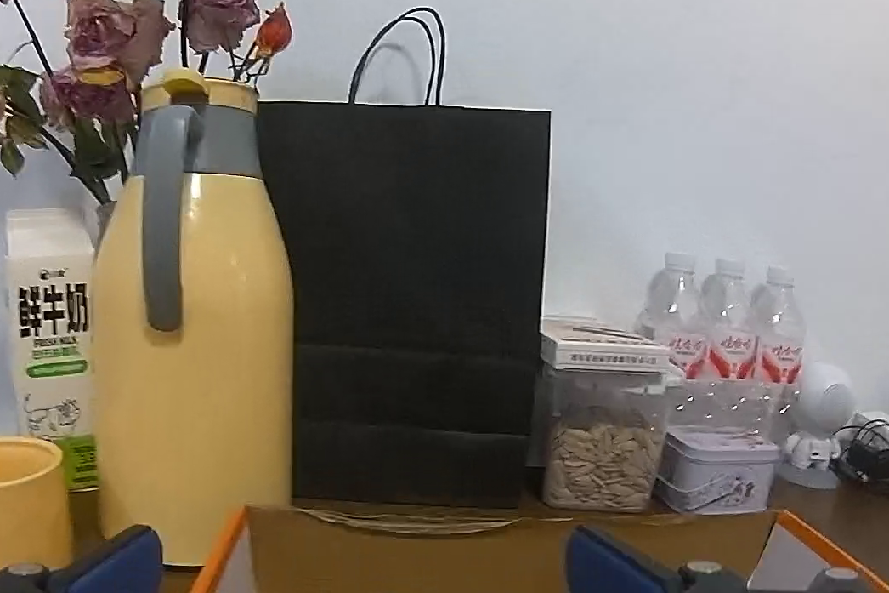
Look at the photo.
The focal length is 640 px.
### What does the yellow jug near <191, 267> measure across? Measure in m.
It's about 0.127 metres across.

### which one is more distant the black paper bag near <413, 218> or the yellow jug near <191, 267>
It would be the black paper bag.

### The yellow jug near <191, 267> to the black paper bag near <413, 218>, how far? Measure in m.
Roughly 0.203 metres in a straight line.

